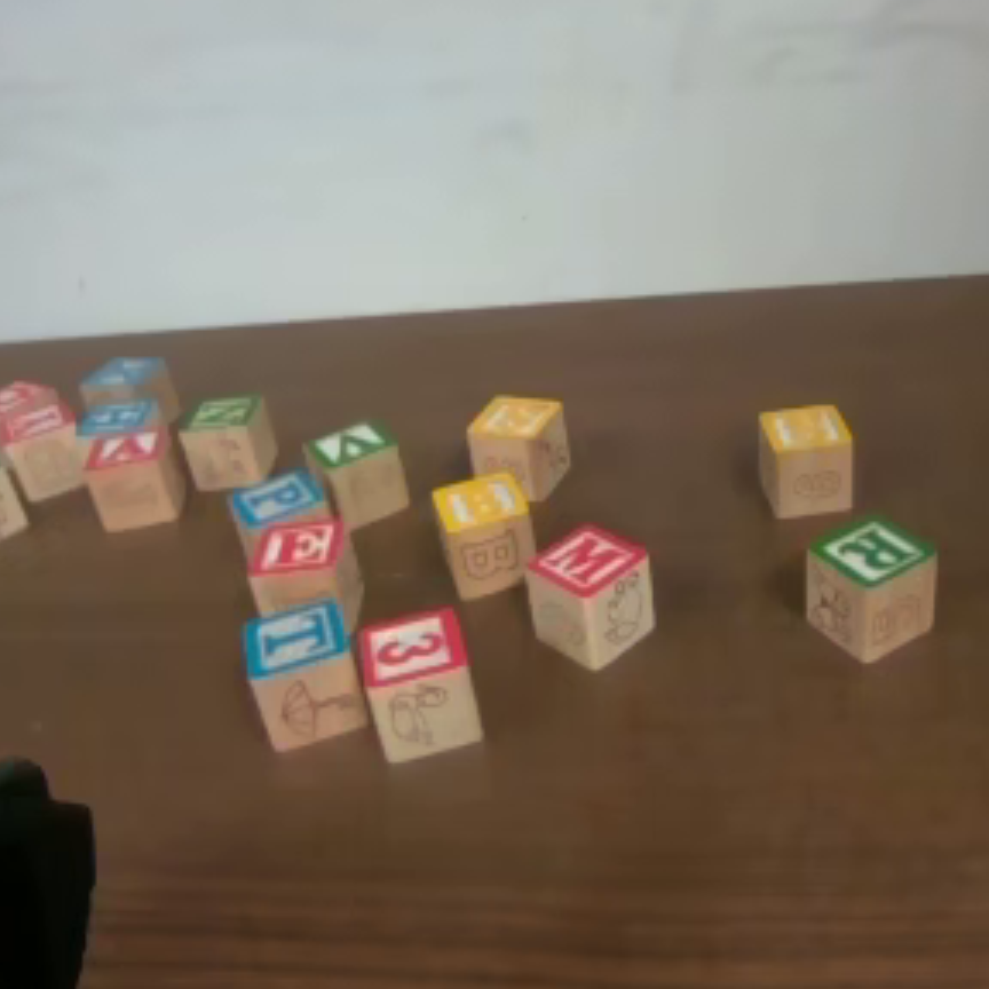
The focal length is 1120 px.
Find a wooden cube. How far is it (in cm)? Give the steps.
Location: (592, 599)
Edge pixels: (583, 530), (600, 667)
Size in pixels = sqrt((600 - 583)^2 + (667 - 530)^2) = 138 px
True size: about 4.5 cm
Distance = focal length * true size / size in pixels = 1120 * 4.5 / 138 = 36.5 cm
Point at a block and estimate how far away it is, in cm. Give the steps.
Location: (873, 564)
Edge pixels: (864, 661), (876, 520)
Size in pixels = sqrt((876 - 864)^2 + (661 - 520)^2) = 142 px
True size: about 4.5 cm
Distance = focal length * true size / size in pixels = 1120 * 4.5 / 142 = 35.5 cm
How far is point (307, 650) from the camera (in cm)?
33.6
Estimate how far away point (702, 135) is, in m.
0.581
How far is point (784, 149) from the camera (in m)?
0.584
